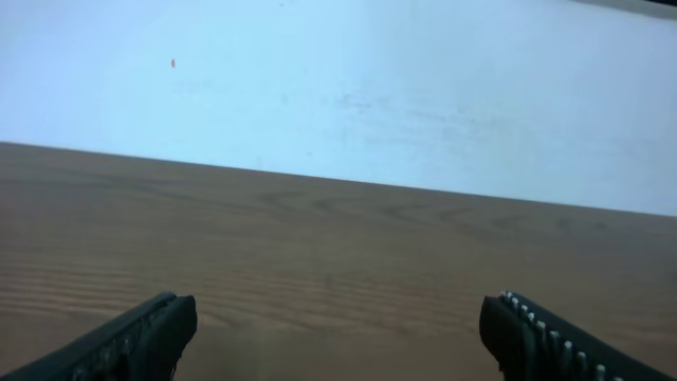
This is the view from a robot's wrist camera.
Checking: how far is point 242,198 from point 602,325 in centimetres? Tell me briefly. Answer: About 50 cm, straight-line.
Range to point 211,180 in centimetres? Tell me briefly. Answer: 57 cm, roughly.
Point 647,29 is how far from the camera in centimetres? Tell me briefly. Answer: Close to 57 cm.
